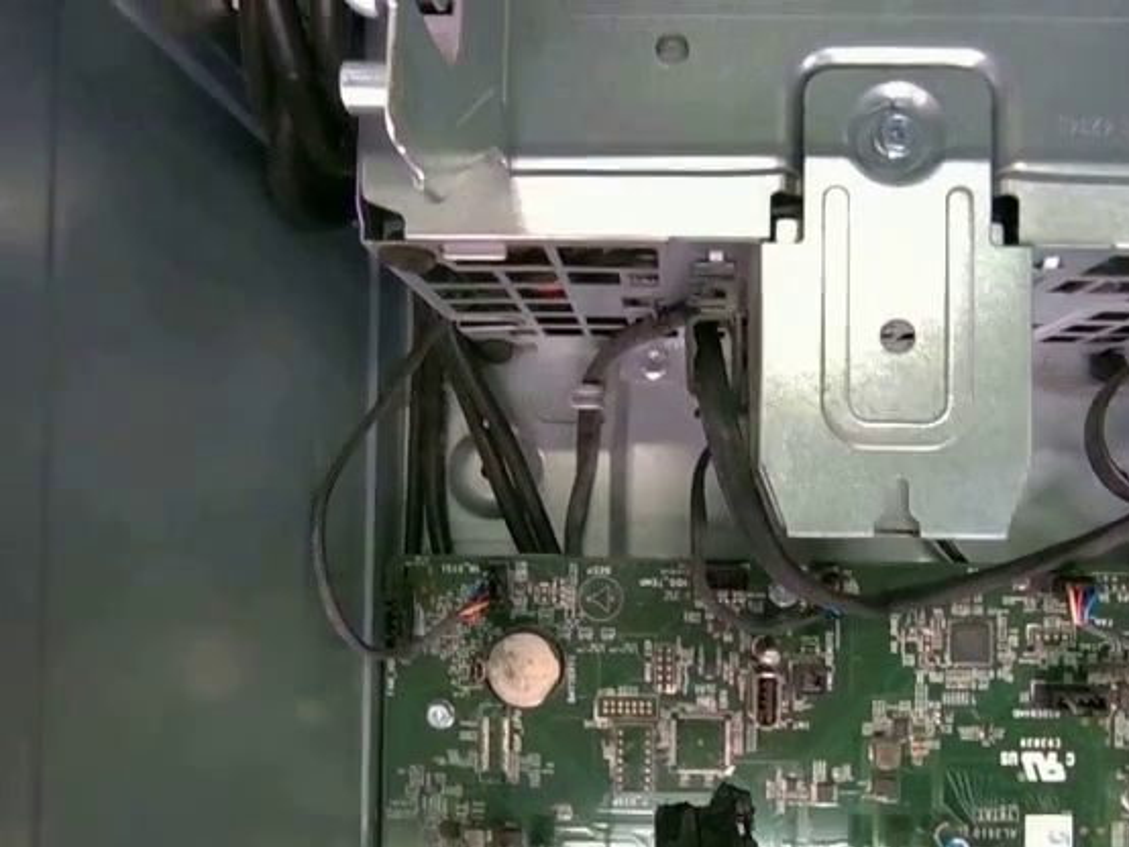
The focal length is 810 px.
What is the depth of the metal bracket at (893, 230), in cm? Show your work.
Actual size ≈ 8.4 cm
Edges: (893, 49), (893, 514)
Apparent size = 514 - 49 = 465 px
Depth = focal length × actual size / apparent size = 810 × 8.4 / 465 = 14.6 cm
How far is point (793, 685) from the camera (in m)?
0.225
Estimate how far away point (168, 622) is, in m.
0.135
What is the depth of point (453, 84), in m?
0.109
